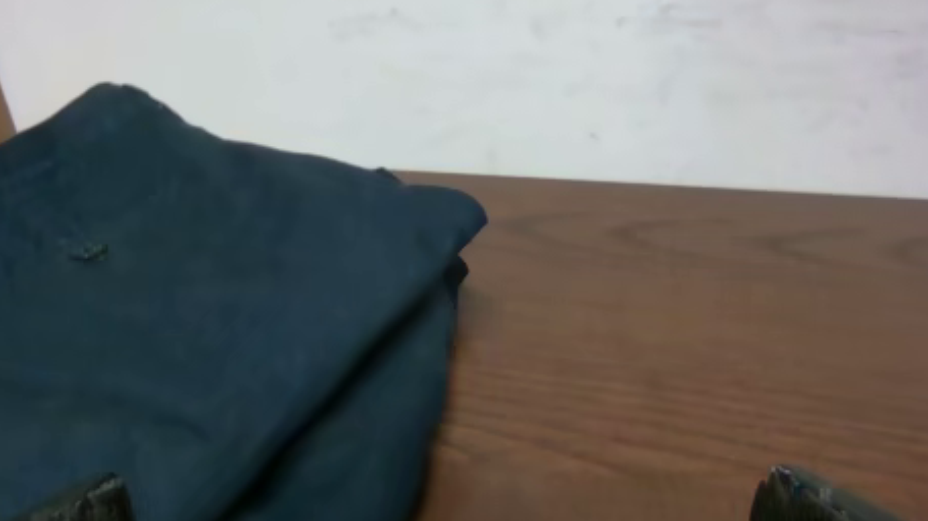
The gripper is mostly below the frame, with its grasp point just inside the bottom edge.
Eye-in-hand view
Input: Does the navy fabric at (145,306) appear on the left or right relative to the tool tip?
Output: Left
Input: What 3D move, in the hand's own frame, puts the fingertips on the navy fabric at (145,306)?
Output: Left: 11.9cm, down: 5.6cm, forward: 15.9cm
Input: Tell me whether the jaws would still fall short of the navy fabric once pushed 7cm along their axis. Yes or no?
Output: Yes
